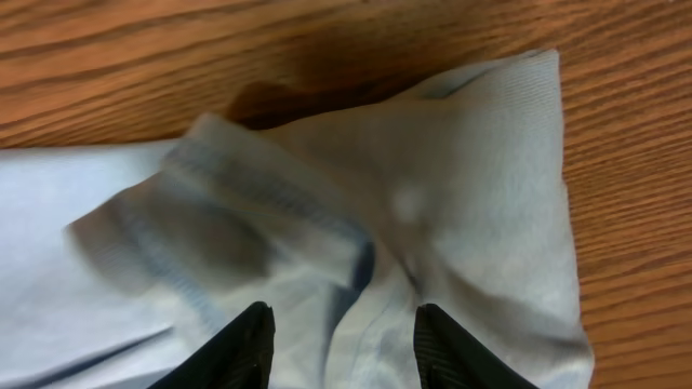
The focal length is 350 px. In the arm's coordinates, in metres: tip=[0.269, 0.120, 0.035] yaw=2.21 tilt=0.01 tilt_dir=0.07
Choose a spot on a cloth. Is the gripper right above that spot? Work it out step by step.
Cloth: pixel (359, 214)
Spot straight below the gripper: (343, 284)
Offset right in the image ≈ 0.005 m
Offset up in the image ≈ 0.023 m
Image right, in the arm's axes = (cos(yaw), sin(yaw)) = (cos(2.21), sin(2.21)) = (-0.597, 0.803)
Image up, in the arm's axes = (-sin(yaw), cos(yaw)) = (-0.803, -0.597)
Move = offset right · image right + offset up · image up = 0.005 · (-0.597, 0.803) + 0.023 · (-0.803, -0.597) = (-0.021, -0.010) m
New position = tip + move = (0.269, 0.120) + (-0.021, -0.010) = (0.248, 0.110) m
Distance to move = √((-0.021)² + (-0.010)²) = 0.023 m
Lined up (within 0.02 m)? 0.023 ≥ 0.02, so no
